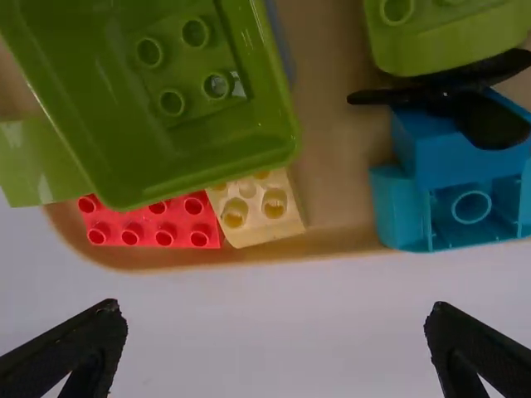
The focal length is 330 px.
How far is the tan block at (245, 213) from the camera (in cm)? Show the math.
Actual size ≈ 3.2 cm
Edge pixels: (218, 221), (295, 199)
Apparent size = sqrt((295 - 218)^2 + (221 - 199)^2) = 80 px
Depth = focal length * actual size / apparent size = 330 * 3.2 / 80 = 13.2 cm
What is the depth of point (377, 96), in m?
0.11
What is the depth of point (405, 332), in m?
0.17
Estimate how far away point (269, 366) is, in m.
0.20
